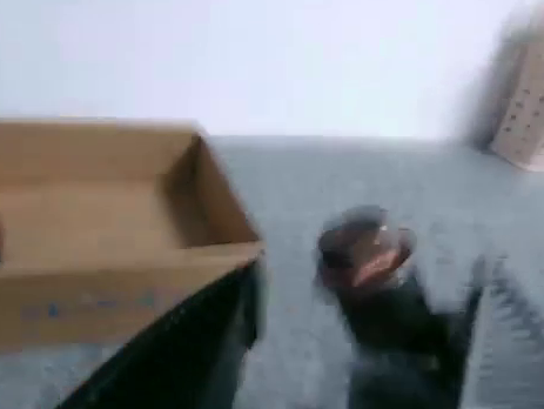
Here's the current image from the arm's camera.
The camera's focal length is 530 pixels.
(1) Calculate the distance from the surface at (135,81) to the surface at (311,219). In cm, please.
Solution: 20.5 centimetres.
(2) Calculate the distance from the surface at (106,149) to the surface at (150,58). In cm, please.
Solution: 10.8 centimetres.
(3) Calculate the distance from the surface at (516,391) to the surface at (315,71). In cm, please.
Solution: 48.8 centimetres.
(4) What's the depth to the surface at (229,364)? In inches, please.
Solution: 4.0 inches.
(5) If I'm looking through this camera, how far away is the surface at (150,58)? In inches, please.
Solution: 18.8 inches.
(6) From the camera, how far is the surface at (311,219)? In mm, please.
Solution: 461 millimetres.
